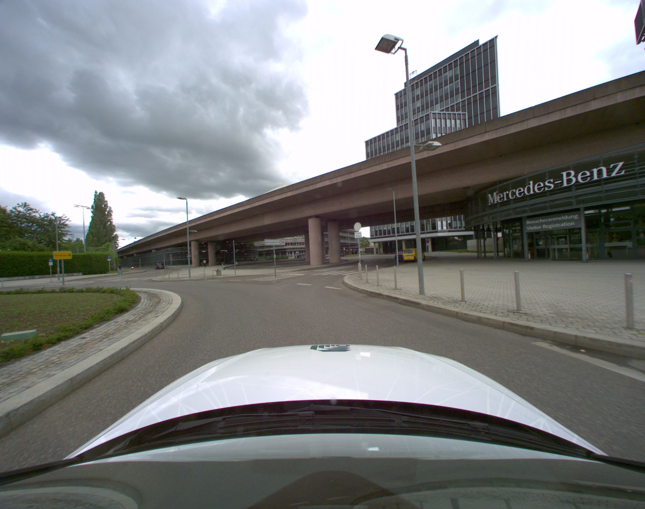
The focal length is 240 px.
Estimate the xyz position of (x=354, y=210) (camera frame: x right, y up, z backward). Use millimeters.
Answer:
(3982, 6111, -34919)

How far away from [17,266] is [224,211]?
29.4 metres

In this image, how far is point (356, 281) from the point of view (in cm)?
1275

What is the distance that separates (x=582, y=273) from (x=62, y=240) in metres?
66.2

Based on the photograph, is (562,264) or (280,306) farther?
(562,264)

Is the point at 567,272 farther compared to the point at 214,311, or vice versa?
the point at 567,272

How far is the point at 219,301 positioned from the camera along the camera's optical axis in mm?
9498

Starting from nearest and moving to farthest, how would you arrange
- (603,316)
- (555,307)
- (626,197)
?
1. (603,316)
2. (555,307)
3. (626,197)

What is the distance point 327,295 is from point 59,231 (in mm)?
58884

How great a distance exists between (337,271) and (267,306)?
55.0 feet

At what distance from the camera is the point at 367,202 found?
3165cm

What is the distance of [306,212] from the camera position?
38.6m

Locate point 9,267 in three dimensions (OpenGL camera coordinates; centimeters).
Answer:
(-4491, -194, -3410)

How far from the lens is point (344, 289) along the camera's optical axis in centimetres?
1142

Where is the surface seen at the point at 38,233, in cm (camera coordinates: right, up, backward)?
(-4909, 326, -4101)

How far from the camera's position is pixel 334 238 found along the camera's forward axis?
41.6 metres

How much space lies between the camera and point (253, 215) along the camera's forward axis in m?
47.8

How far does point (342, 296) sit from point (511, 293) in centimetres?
557

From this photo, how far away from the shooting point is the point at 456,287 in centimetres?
920

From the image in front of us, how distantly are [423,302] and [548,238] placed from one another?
2358 cm

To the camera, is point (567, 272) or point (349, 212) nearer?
point (567, 272)

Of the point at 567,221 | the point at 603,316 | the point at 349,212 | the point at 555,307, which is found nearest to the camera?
the point at 603,316

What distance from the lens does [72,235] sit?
148 feet
